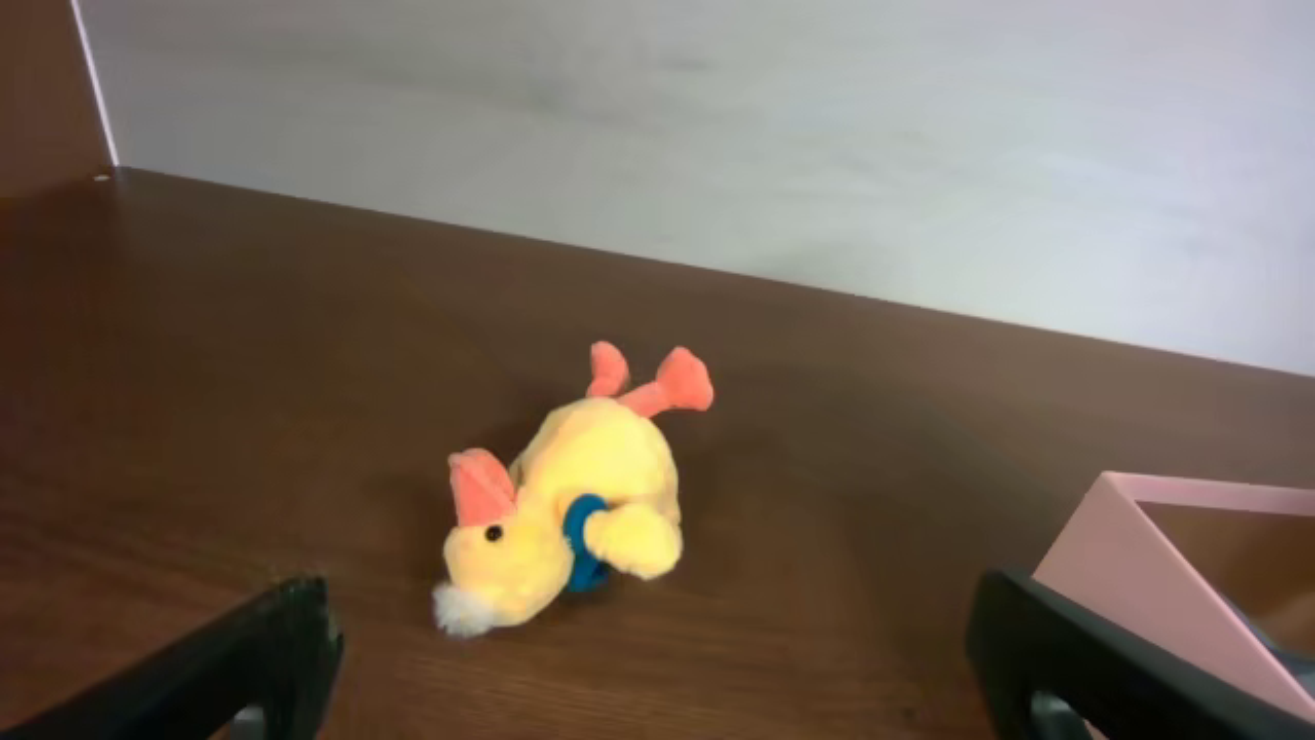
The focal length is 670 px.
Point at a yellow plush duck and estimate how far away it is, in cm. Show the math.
Location: (564, 516)
Edges: (450, 477), (676, 505)
Size in the image = √((676 - 450)² + (505 - 477)²) = 228 px
Real size ≈ 9.6 cm
Depth = focal length · real size / size in the image = 670 · 9.6 / 228 = 28.2 cm
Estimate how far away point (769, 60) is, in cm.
53.3
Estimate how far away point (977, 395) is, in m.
0.491
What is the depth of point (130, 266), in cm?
47.3
